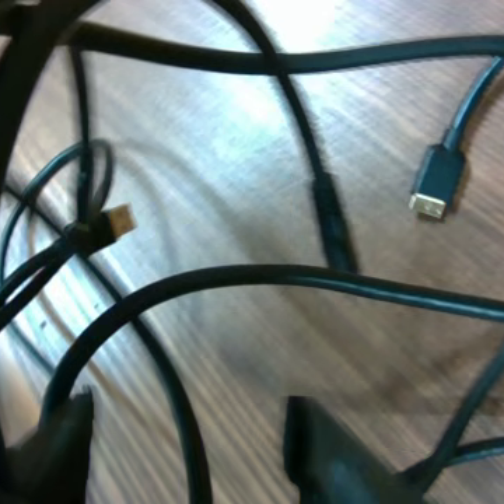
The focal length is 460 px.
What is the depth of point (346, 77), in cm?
20.8
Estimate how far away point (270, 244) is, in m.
0.217
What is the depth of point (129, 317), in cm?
24.5
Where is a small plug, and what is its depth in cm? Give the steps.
Position in the image: (441, 170)
Edges: (427, 214), (448, 150)
Apparent span = √((448 − 427)² + (214 − 150)²) = 67 px
Real span ≈ 2.7 cm
Distance from the camera = focal length × real span ÷ apparent span = 460 × 2.7 ÷ 67 = 18.5 cm
